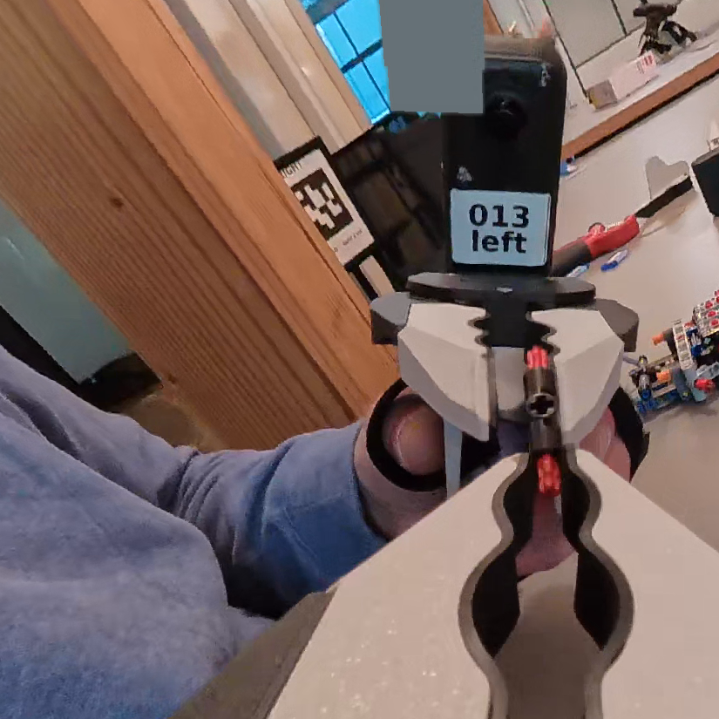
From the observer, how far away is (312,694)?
7.6 centimetres

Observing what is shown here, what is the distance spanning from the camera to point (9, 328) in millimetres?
782

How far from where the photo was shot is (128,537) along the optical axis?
331 millimetres

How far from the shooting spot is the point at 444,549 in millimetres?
98

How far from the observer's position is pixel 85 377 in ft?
12.328

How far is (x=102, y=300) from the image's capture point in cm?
79.1

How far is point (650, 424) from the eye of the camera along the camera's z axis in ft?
1.398

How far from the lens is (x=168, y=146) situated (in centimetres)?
72.5

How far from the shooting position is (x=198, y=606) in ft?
1.043
